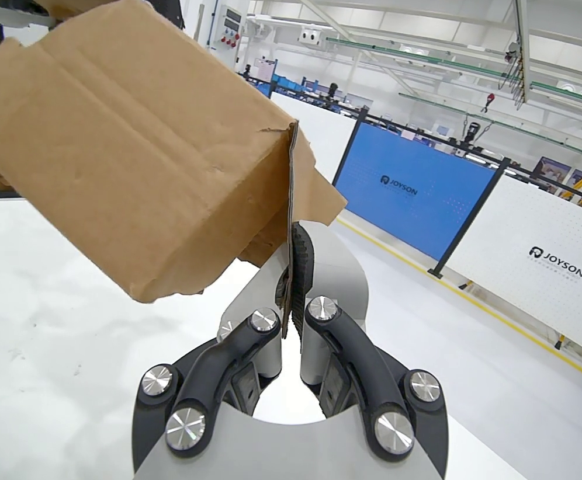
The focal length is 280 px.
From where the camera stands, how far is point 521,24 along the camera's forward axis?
3.207 metres

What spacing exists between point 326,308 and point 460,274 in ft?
9.895

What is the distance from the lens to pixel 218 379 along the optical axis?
69 millimetres

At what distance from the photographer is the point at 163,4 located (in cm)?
23.6

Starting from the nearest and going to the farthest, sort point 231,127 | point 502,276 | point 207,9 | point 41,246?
1. point 231,127
2. point 41,246
3. point 502,276
4. point 207,9

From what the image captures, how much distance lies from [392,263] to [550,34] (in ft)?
13.930

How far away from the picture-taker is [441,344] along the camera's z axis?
166.6 cm

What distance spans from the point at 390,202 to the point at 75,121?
3.046 m

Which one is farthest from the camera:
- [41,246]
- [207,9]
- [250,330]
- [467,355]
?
[207,9]

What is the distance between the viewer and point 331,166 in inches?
131.28

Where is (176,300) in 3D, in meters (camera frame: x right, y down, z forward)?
(-0.169, 0.091, 0.408)

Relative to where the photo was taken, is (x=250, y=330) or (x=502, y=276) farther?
(x=502, y=276)

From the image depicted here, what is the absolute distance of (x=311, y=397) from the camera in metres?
0.336

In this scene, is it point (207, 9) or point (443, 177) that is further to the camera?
point (207, 9)

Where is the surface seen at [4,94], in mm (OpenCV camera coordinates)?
(-131, -67, 126)

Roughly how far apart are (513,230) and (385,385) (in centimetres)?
286.0

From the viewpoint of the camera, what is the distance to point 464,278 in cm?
263.9

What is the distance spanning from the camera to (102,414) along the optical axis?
0.255 m

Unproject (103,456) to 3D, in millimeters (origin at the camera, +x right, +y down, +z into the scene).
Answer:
(-157, 180, 227)

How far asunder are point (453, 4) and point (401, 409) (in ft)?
19.717

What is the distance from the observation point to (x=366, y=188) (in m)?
3.104

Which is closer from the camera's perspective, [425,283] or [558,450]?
[558,450]

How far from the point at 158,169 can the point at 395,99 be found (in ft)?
20.823
